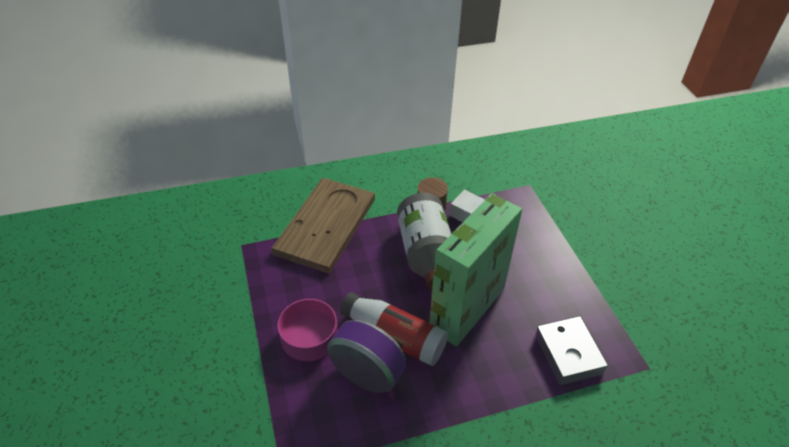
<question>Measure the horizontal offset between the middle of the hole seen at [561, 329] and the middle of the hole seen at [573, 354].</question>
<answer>36mm.</answer>
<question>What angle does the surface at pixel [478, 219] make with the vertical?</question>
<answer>90 degrees.</answer>
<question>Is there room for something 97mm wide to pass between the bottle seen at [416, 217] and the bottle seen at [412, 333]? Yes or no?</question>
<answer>No.</answer>
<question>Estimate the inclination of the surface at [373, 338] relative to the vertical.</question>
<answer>78 degrees.</answer>
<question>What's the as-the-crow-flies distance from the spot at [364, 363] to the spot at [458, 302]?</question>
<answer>122mm.</answer>
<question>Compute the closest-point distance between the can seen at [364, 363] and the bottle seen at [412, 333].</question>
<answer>23mm.</answer>
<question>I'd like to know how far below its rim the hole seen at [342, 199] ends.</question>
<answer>4mm.</answer>
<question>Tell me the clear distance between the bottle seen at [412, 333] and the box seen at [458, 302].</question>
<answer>5mm.</answer>
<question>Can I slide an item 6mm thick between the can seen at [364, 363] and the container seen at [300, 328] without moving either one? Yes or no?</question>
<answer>Yes.</answer>
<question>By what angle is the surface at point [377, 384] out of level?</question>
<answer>90 degrees.</answer>
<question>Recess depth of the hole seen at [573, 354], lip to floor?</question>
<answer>4mm.</answer>
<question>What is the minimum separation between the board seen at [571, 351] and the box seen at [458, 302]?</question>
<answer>66mm.</answer>
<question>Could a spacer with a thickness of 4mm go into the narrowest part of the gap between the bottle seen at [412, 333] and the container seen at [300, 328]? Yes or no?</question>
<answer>Yes.</answer>
